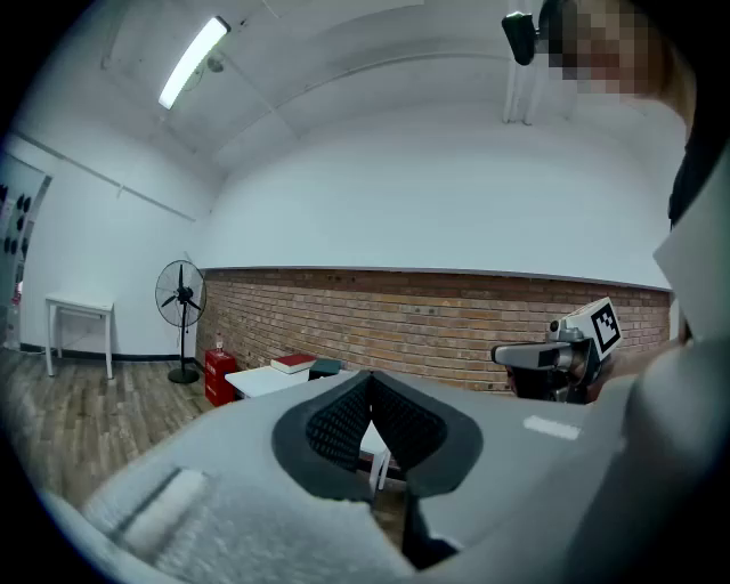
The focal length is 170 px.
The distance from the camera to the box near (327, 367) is 36 inches.
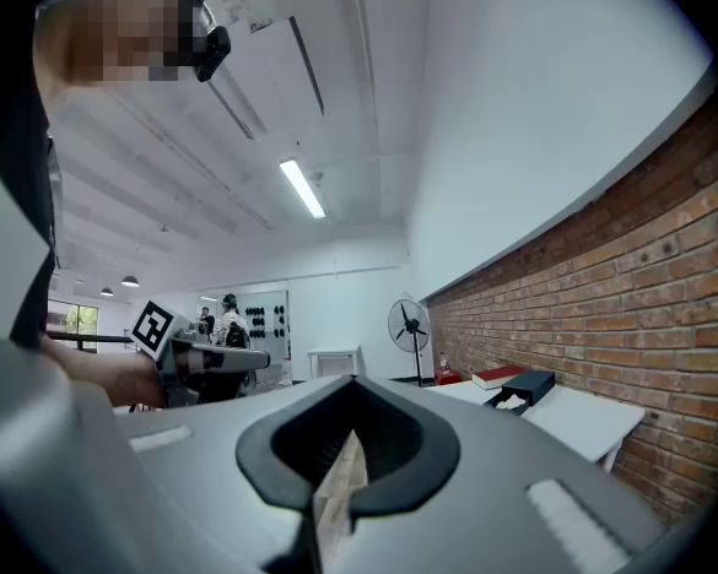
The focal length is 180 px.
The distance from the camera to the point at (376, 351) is 126 inches.
